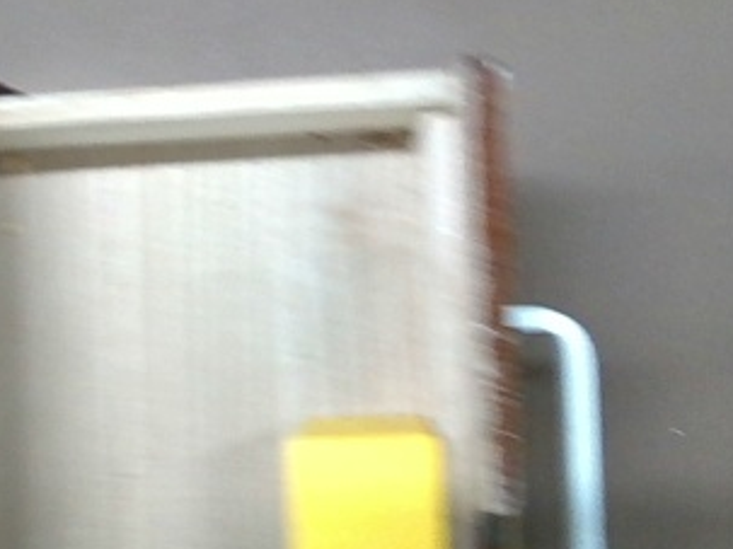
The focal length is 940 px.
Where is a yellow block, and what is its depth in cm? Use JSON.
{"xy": [364, 480], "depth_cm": 27.6}
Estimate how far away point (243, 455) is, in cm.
33.6
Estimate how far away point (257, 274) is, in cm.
33.4
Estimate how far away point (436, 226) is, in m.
0.310
